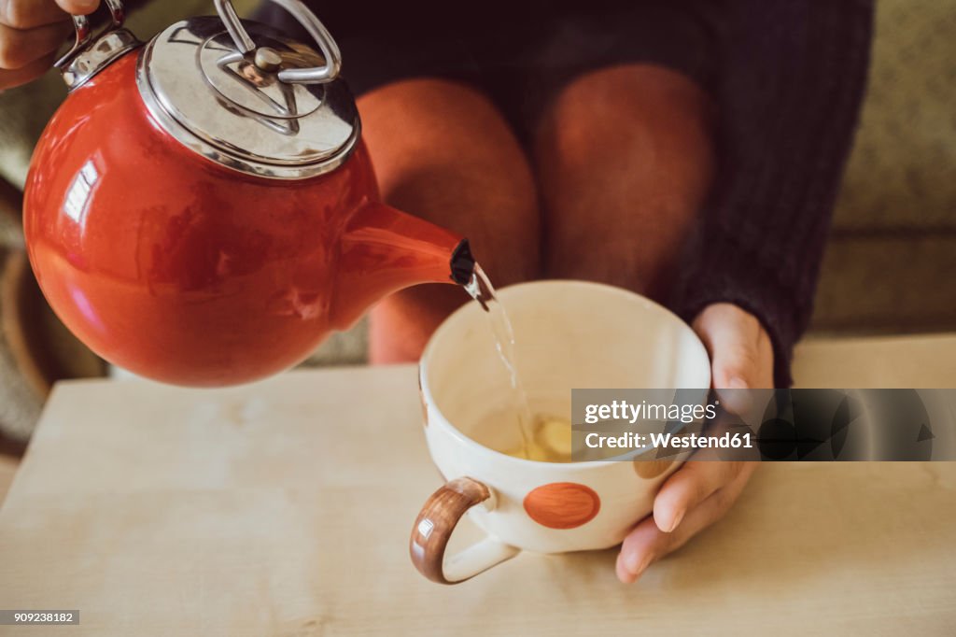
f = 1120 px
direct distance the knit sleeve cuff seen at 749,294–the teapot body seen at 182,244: 25.3 centimetres
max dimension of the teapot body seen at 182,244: 12.9 centimetres
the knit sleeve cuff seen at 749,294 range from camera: 50.8 centimetres
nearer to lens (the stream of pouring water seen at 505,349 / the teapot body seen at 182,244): the teapot body
